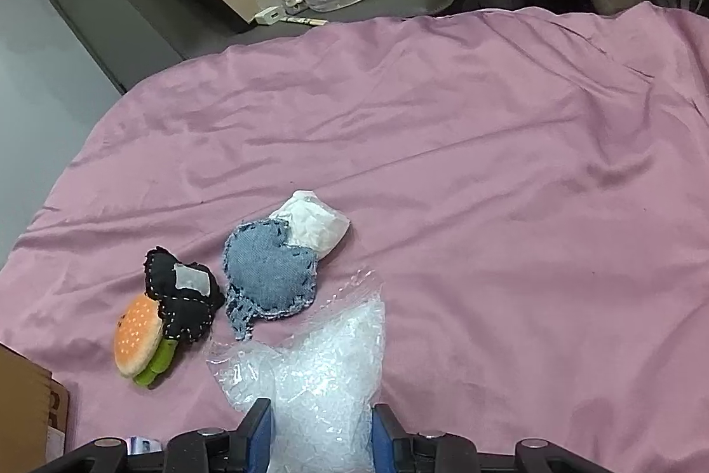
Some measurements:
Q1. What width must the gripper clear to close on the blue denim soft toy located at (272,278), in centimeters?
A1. 5.1cm

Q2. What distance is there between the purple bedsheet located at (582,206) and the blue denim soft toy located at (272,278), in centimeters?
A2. 17.7cm

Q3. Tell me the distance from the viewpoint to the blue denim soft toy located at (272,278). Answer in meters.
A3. 0.256m

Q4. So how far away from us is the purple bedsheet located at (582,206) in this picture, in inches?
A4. 9.1in

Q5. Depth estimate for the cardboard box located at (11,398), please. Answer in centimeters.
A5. 26.0cm

